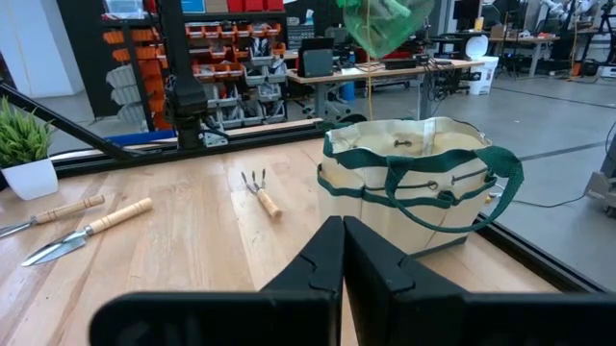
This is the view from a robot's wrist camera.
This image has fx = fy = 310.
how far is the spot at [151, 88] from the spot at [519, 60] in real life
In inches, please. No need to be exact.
223 inches

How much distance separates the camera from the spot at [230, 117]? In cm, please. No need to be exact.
236 centimeters

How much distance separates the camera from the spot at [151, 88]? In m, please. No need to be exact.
2.46 meters

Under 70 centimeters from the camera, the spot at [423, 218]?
yes

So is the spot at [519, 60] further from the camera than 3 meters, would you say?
yes

